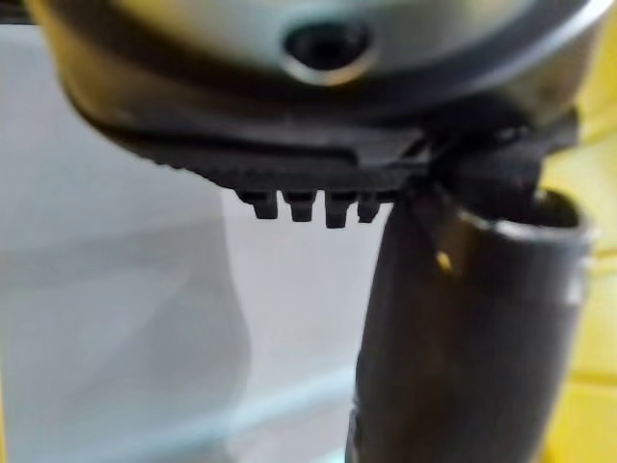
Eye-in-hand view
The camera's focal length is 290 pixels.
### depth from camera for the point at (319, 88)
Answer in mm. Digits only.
46

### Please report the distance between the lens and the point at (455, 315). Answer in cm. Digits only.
5.0

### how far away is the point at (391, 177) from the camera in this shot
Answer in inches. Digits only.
2.4

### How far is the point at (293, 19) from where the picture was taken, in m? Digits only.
0.042

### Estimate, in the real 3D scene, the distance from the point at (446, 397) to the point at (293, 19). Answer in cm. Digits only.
7.0

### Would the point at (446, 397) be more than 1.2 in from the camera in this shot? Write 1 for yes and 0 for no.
1

